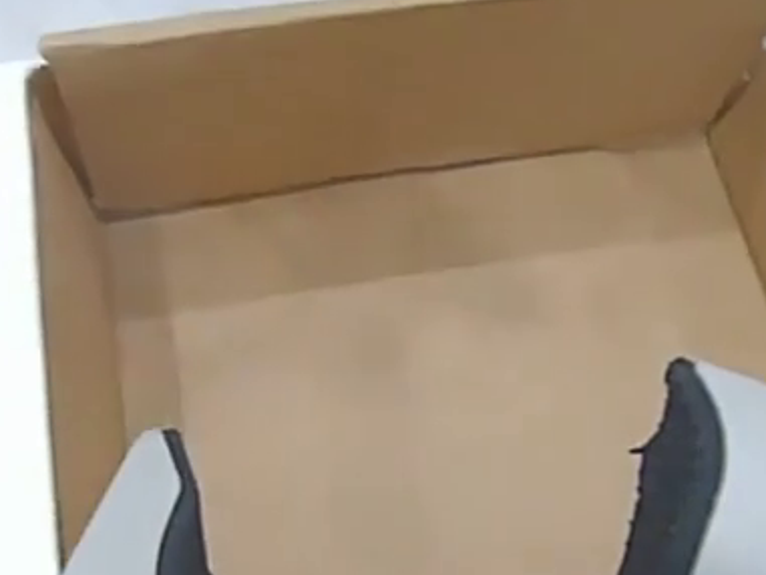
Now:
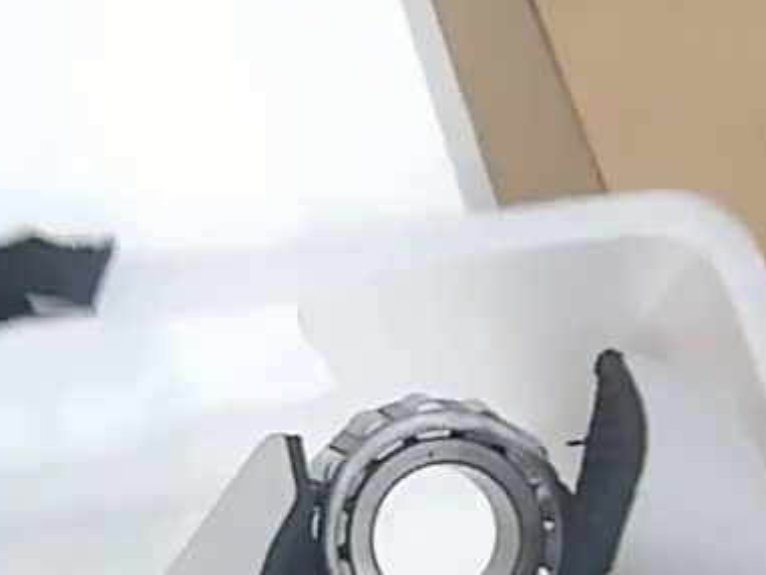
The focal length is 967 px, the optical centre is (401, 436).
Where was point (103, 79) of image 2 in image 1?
out of view
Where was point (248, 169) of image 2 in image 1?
out of view
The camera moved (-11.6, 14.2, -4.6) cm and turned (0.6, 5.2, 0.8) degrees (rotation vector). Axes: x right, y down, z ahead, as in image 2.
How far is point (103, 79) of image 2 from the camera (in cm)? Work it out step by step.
In image 1: out of view, so can't triangulate
Depth by eye ≈ 28.9 cm
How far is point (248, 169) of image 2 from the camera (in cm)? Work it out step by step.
In image 1: out of view, so can't triangulate
Depth by eye ≈ 28.3 cm
